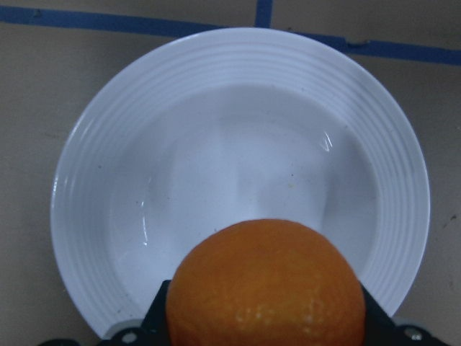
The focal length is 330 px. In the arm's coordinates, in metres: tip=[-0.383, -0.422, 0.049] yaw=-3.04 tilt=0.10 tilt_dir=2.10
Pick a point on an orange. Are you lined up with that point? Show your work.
Orange: pixel (266, 282)
Going straight down, the gripper lands at: (248, 247)
Offset right in the image ≈ -0.002 m
Offset up in the image ≈ 0.029 m (measured in the arm's xy plane; from this camera angle, the point appears below the landing spot)
Image right, in the arm's axes = (cos(yaw), sin(yaw)) = (cos(-3.04), sin(-3.04)) = (-0.995, -0.101)
Image up, in the arm's axes = (-sin(yaw), cos(yaw)) = (0.101, -0.995)
Move = offset right * image right + offset up * image up = -0.002 * (-0.995, -0.101) + 0.029 * (0.101, -0.995) = (0.005, -0.029) m
Target = tip + move = (-0.383, -0.422) + (0.005, -0.029) = (-0.378, -0.451) m
Distance to move = sqrt(0.005^2 + (-0.029)^2) = 0.029 m
Lined up (within 0.02 m)? 0.029 >= 0.02, so no
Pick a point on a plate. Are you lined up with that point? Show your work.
Plate: pixel (229, 126)
Going straight down, the gripper lands at: (248, 247)
Offset right in the image ≈ -0.011 m
Offset up in the image ≈ 0.078 m
Image right, in the arm's axes = (cos(yaw), sin(yaw)) = (cos(-3.04), sin(-3.04)) = (-0.995, -0.101)
Image up, in the arm's axes = (-sin(yaw), cos(yaw)) = (0.101, -0.995)
Move = offset right * image right + offset up * image up = -0.011 * (-0.995, -0.101) + 0.078 * (0.101, -0.995) = (0.019, -0.076) m
Target = tip + move = (-0.383, -0.422) + (0.019, -0.076) = (-0.364, -0.498) m
Distance to move = sqrt(0.019^2 + (-0.076)^2) = 0.078 m
Lined up (within 0.02 m)? 0.078 >= 0.02, so no
